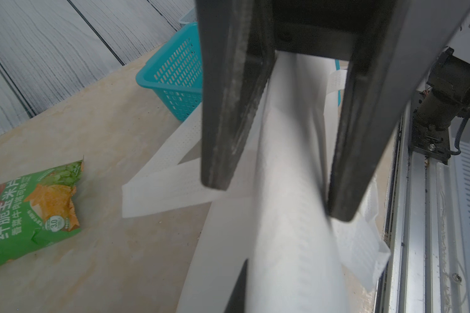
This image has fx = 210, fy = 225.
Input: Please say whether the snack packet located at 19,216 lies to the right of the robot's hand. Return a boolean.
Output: False
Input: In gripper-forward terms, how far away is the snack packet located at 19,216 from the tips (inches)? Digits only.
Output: 5.4
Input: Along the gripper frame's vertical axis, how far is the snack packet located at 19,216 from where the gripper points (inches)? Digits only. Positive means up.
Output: -4.2
